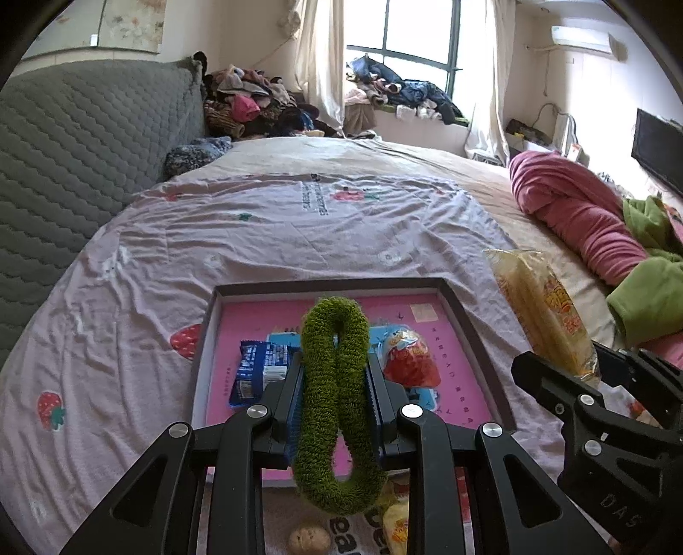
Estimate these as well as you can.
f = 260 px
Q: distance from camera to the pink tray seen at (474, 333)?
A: 28 centimeters.
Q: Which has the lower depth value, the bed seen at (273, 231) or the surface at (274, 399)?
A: The surface at (274, 399).
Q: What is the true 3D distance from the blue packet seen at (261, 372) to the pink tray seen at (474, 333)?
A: 24 centimeters.
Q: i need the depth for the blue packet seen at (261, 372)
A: 23 centimeters.
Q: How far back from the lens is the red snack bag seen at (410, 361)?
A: 22 centimeters.
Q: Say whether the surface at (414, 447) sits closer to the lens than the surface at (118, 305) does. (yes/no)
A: Yes.
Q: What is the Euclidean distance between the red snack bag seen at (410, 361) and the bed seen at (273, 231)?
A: 33 centimeters.
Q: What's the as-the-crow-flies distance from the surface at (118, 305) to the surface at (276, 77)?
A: 227 centimeters.
